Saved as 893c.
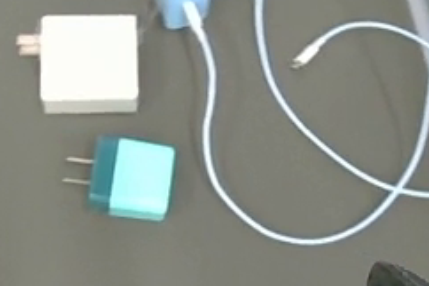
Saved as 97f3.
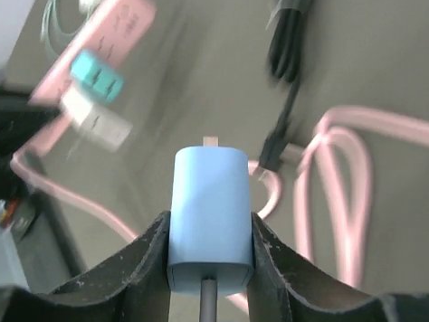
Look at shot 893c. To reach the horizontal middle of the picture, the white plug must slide right.
